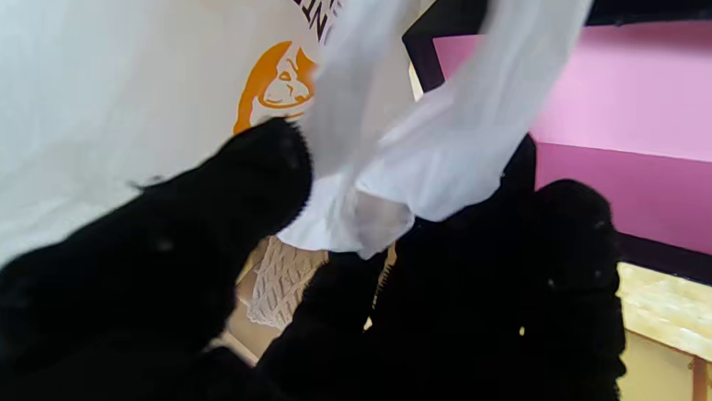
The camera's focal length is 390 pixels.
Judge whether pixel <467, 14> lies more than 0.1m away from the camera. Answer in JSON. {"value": true}
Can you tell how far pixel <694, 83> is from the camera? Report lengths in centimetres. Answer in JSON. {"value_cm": 18.3}
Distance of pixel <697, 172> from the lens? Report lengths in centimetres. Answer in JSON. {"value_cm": 20.4}
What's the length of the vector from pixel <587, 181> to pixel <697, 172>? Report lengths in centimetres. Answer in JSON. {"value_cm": 5.1}
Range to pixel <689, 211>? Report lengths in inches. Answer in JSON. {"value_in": 7.5}
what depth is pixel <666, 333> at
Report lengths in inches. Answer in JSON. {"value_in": 13.4}
